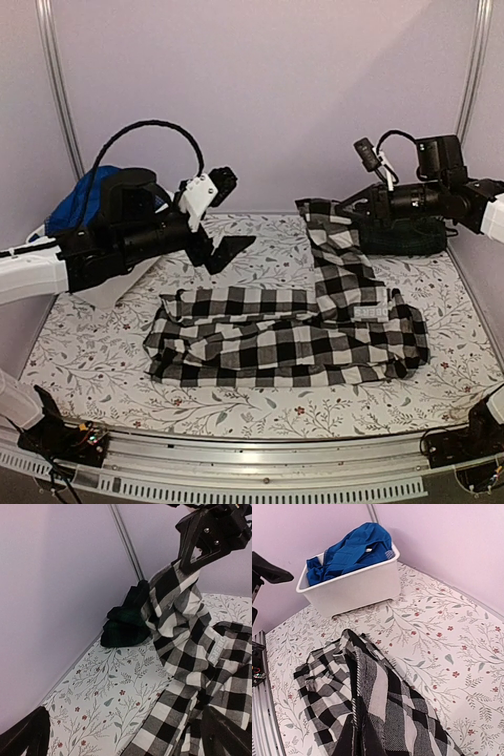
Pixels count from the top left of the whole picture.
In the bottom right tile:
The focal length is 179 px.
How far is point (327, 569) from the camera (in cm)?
61.6
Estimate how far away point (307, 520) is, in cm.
62.2
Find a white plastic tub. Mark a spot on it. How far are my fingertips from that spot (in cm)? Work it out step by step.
Where the fingertips would meet: at (358, 720), depth ≈ 9.3 cm
White plastic tub: at (355, 588), depth ≈ 54.5 cm
Forward = object depth − fingertip depth = 54.5 − 9.3 = 45.2 cm
Right of the fingertips ≈ -0.3 cm
Down from the fingertips ≈ -17.7 cm
Distance = √(forward² + right² + down²) = √(45.2² + (-0.3)² + (-17.7)²) = 48.5 cm
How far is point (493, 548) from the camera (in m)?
0.33
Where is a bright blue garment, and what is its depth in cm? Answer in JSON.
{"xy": [347, 550], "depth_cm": 58.6}
